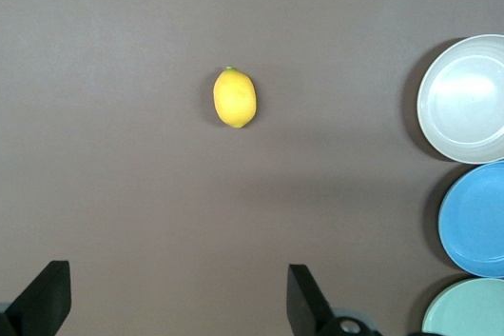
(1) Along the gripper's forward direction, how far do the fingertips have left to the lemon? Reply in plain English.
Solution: Around 37.8 centimeters to go.
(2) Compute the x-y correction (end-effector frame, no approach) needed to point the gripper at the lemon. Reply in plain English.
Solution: The move is 5.5 centimeters to the right and 10.7 centimeters up.
